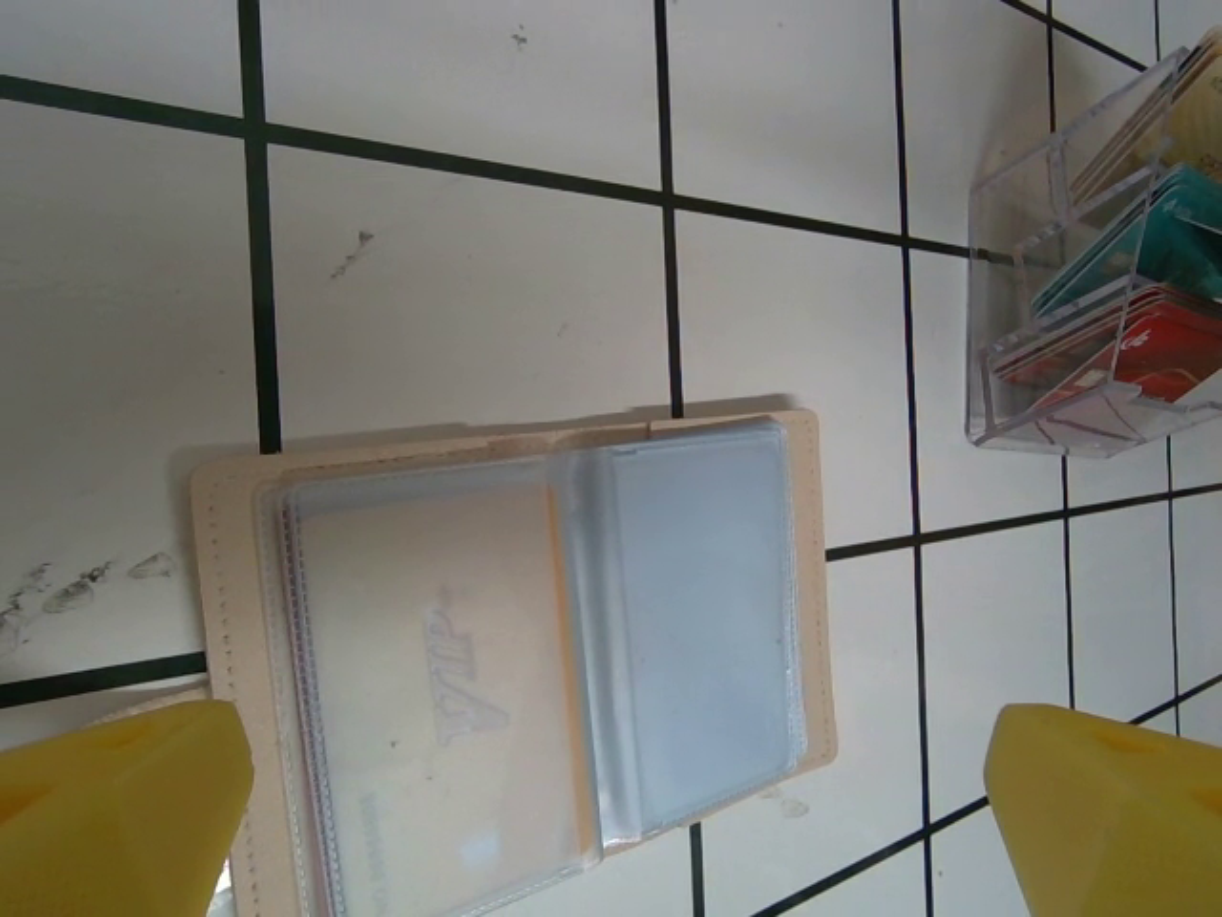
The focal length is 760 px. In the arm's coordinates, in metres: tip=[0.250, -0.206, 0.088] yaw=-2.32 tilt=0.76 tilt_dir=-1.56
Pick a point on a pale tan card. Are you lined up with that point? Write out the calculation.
Pale tan card: at (430, 652)
Spot straight below the gripper: (413, 641)
Gap right in the image ≈ 0.004 m
Gap up in the image ≈ -0.003 m
Image right, in the arm's axes = (cos(yaw), sin(yaw)) = (cos(-2.32), sin(-2.32)) = (-0.681, -0.732)
Image up, in the arm's axes = (-sin(yaw), cos(yaw)) = (0.732, -0.681)
Move = gap right * image right + gap up * image up = 0.004 * (-0.681, -0.732) + (-0.003) * (0.732, -0.681) = (-0.005, -0.001) m
Goal = tip + move = (0.250, -0.206) + (-0.005, -0.001) = (0.245, -0.207) m
Distance to move = sqrt((-0.005)^2 + (-0.001)^2) = 0.005 m
Lined up (within 0.02 m)? 0.005 < 0.02, so yes
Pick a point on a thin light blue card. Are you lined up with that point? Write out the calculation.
Thin light blue card: at (697, 612)
Spot straight below the gripper: (413, 641)
Gap right in the image ≈ 0.074 m
Gap up in the image ≈ 0.000 m
Image right, in the arm's axes = (cos(yaw), sin(yaw)) = (cos(-2.32), sin(-2.32)) = (-0.681, -0.732)
Image up, in the arm's axes = (-sin(yaw), cos(yaw)) = (0.732, -0.681)
Move = gap right * image right + gap up * image up = 0.074 * (-0.681, -0.732) + 0.000 * (0.732, -0.681) = (-0.050, -0.054) m
Goal = tip + move = (0.250, -0.206) + (-0.050, -0.054) = (0.200, -0.260) m
Distance to move = sqrt((-0.050)^2 + (-0.054)^2) = 0.074 m
Lined up (within 0.02 m)? 0.074 >= 0.02, so no
